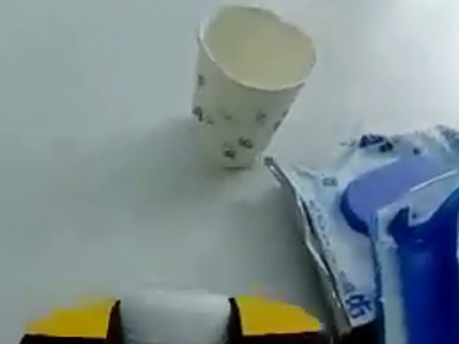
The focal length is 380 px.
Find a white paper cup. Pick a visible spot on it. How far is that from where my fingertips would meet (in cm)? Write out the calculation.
Where the fingertips would meet: at (168, 279), depth ≈ 12.4 cm
White paper cup: at (256, 59), depth ≈ 22.3 cm
Forward = object depth - fingertip depth = 22.3 - 12.4 = 9.9 cm
Right of the fingertips ≈ 5.2 cm
Down from the fingertips ≈ -9.7 cm
Distance = sqrt(forward^2 + right^2 + down^2) = sqrt(9.9^2 + 5.2^2 + (-9.7)^2) = 14.8 cm
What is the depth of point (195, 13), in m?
0.36
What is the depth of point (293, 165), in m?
0.24
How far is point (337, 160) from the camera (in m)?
0.25
